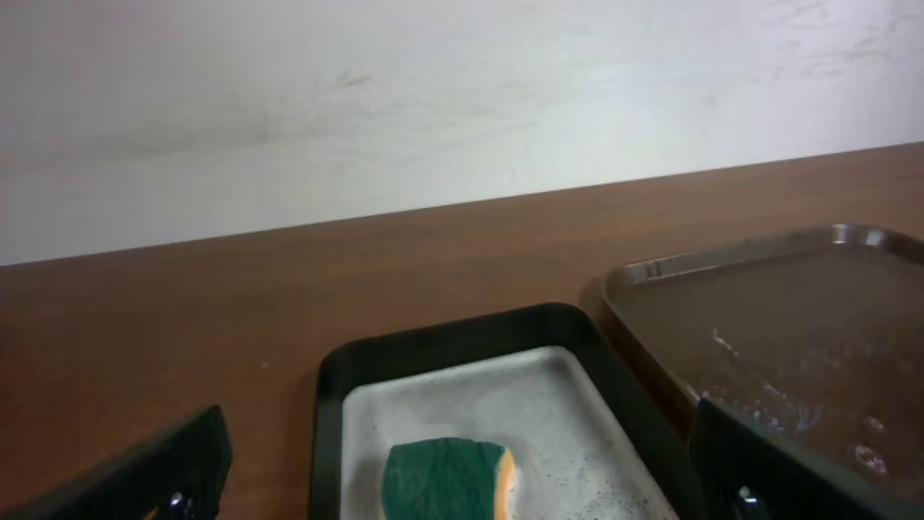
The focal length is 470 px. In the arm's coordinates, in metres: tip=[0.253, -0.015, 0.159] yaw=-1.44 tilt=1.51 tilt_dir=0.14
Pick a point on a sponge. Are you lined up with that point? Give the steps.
Sponge: at (448, 478)
Where the gripper would land if lowered vertically: below the image
Gap right in the image: about -0.019 m
Gap up in the image: about 0.084 m
Image right, in the arm's axes = (cos(yaw), sin(yaw)) = (cos(-1.44), sin(-1.44)) = (0.130, -0.991)
Image up, in the arm's axes = (-sin(yaw), cos(yaw)) = (0.991, 0.130)
Move = gap right * image right + gap up * image up = -0.019 * (0.130, -0.991) + 0.084 * (0.991, 0.130) = (0.081, 0.030) m
Goal = tip + move = (0.253, -0.015) + (0.081, 0.030) = (0.334, 0.015) m
Distance to move = sqrt(0.081^2 + 0.030^2) = 0.086 m
Lined up (within 0.02 m)? 0.086 >= 0.02, so no
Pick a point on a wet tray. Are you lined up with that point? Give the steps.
Wet tray: at (774, 319)
Where the gripper would land if lowered vertically: below the image
Gap right in the image: about 0.232 m
Gap up in the image: about 0.234 m
Image right, in the arm's axes = (cos(yaw), sin(yaw)) = (cos(-1.44), sin(-1.44)) = (0.130, -0.991)
Image up, in the arm's axes = (-sin(yaw), cos(yaw)) = (0.991, 0.130)
Move = gap right * image right + gap up * image up = 0.232 * (0.130, -0.991) + 0.234 * (0.991, 0.130) = (0.262, -0.199) m
Goal = tip + move = (0.253, -0.015) + (0.262, -0.199) = (0.515, -0.214) m
Distance to move = sqrt(0.262^2 + (-0.199)^2) = 0.329 m
Lined up (within 0.02 m)? 0.329 >= 0.02, so no
